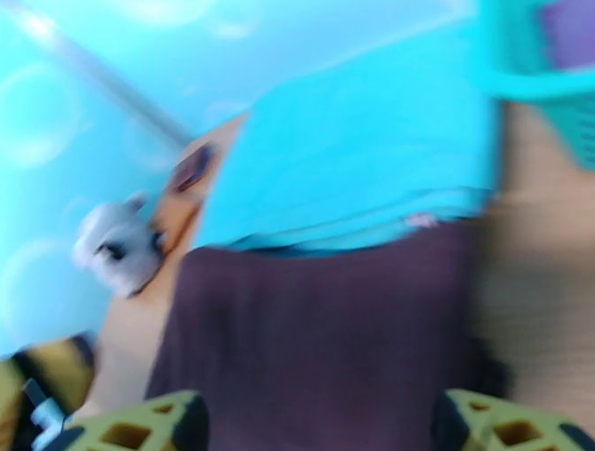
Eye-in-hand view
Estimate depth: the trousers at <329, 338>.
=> 8.9 inches
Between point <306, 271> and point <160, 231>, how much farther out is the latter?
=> 11.5 inches
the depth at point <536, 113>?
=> 9.2 inches
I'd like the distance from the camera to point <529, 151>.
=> 8.8 inches
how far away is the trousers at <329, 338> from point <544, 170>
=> 7.1 inches
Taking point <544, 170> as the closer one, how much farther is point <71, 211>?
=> 19.2 inches
